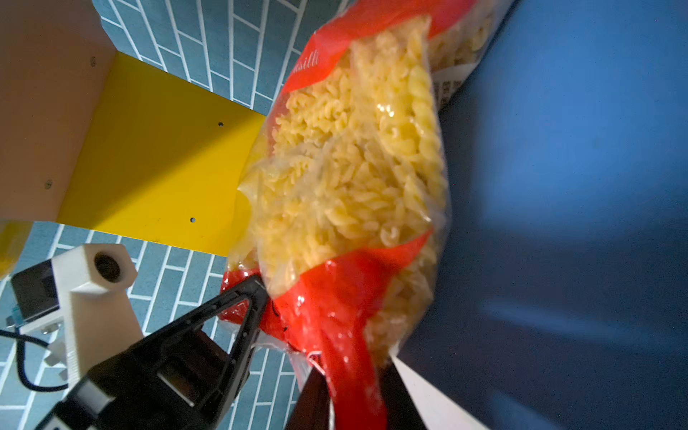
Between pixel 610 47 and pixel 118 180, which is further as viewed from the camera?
pixel 118 180

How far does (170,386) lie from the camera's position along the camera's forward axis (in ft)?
0.414

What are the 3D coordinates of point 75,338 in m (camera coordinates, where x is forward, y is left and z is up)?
(0.127, 0.144, -0.056)

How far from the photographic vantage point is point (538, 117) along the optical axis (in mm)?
71

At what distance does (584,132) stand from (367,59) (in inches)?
2.64

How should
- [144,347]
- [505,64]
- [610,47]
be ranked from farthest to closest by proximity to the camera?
1. [144,347]
2. [505,64]
3. [610,47]

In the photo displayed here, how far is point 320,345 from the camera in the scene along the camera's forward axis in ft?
0.237

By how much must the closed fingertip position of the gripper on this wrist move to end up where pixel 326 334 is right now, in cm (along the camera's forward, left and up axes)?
(-2.1, 0.6, 1.9)

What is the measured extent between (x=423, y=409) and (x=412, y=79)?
113 millimetres

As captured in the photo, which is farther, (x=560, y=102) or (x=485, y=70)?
(x=485, y=70)

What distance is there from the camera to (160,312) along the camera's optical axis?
48.7 cm

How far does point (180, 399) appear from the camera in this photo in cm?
12.5

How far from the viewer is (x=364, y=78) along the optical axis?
0.284 feet

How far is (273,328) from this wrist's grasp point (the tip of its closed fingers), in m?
0.072

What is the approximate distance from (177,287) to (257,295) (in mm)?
475

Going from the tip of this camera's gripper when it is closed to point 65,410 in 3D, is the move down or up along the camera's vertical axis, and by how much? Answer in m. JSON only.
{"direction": "down", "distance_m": 0.023}

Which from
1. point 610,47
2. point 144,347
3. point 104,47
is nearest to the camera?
point 610,47

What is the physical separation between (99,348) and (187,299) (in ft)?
1.415

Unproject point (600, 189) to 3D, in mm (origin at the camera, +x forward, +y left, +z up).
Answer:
(56, -58, 8)

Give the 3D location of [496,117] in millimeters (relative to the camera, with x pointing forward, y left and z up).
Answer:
(82, -50, 33)

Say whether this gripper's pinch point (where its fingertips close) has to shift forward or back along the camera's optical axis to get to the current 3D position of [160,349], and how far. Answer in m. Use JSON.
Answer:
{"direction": "forward", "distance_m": 0.035}

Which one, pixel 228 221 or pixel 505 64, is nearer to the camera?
pixel 505 64

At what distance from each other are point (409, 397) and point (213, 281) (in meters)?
0.563

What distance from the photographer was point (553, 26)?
0.074 metres

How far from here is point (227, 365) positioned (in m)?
0.139

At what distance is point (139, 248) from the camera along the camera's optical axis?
18.78 inches

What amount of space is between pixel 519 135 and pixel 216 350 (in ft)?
0.610
